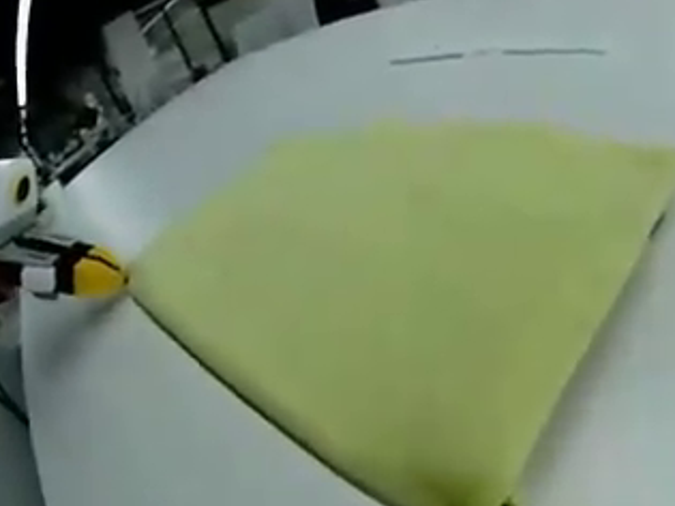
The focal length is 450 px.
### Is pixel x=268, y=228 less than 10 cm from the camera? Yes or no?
No

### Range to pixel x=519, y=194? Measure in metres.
0.208 m

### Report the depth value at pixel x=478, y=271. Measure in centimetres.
17.9 cm

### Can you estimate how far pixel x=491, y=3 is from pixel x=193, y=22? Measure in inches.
222.2 in

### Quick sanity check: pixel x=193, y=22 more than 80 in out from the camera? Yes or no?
Yes

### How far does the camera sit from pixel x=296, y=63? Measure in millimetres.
946 mm

